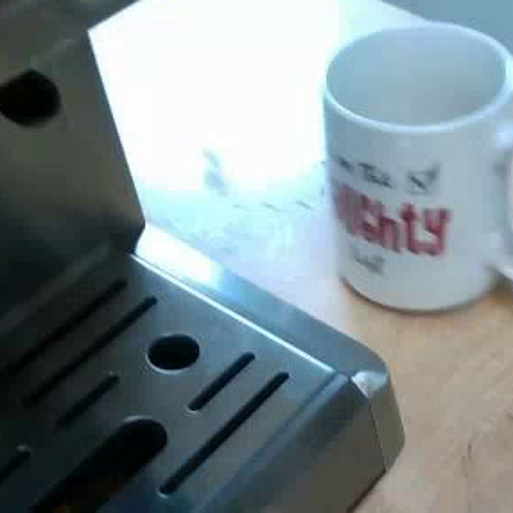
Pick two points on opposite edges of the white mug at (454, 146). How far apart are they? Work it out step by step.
Real size: about 11.7 cm
Endpoints: (447, 25), (465, 301)
Size in the image = sqrt((465 - 447)^2 + (301 - 25)^2) = 277 px
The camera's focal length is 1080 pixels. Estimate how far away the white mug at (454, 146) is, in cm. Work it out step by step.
Distance from the camera = focal length * real size / size in the image = 1080 * 11.7 / 277 = 45.6 cm
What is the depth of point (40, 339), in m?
0.395
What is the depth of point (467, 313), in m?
0.498
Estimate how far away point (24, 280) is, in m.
0.397
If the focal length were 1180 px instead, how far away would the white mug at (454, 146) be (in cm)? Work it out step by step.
Distance from the camera = focal length * real size / size in the image = 1180 * 11.7 / 277 = 49.8 cm
